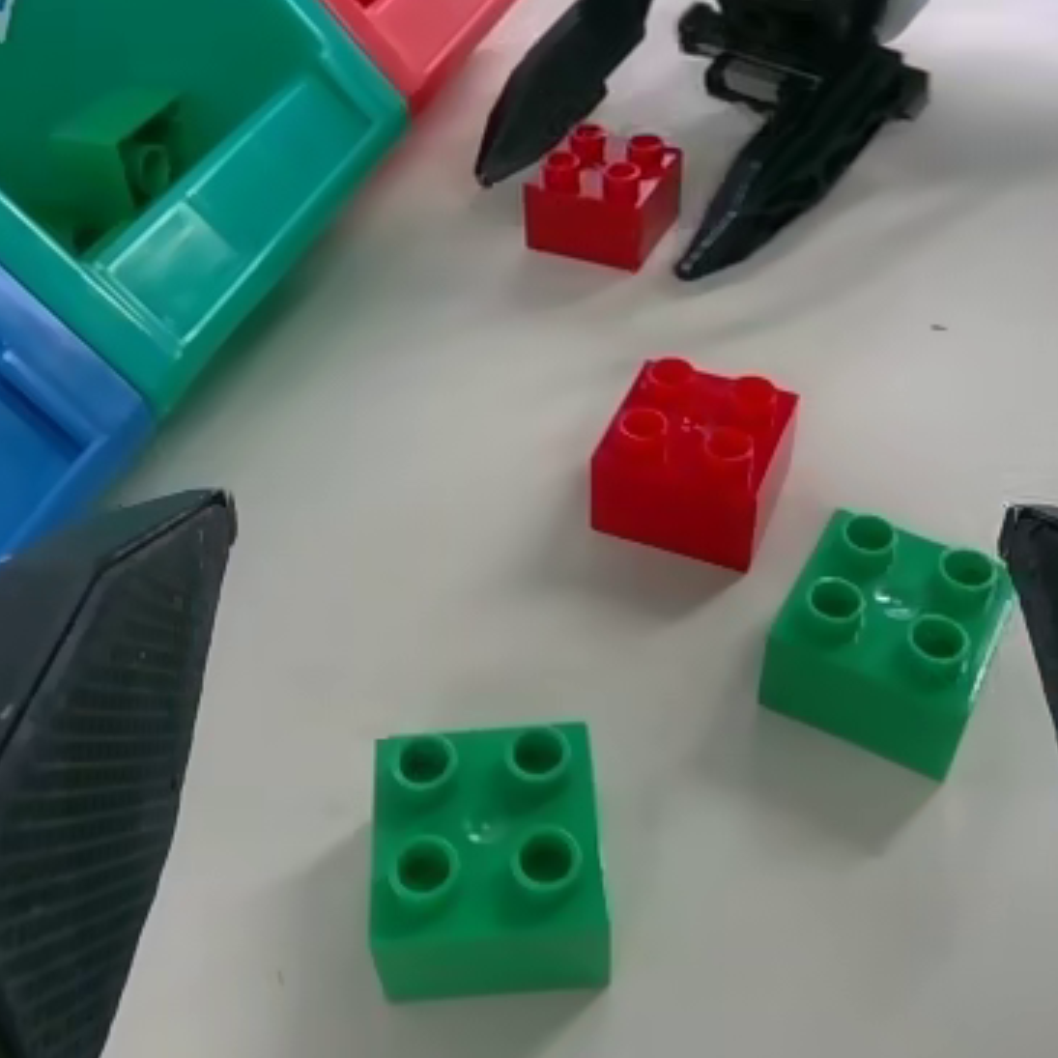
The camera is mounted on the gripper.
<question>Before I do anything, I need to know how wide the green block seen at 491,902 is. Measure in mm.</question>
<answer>It's about 31 millimetres across.</answer>
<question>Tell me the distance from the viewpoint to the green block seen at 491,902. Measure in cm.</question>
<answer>Estimated at 15.1 centimetres.</answer>
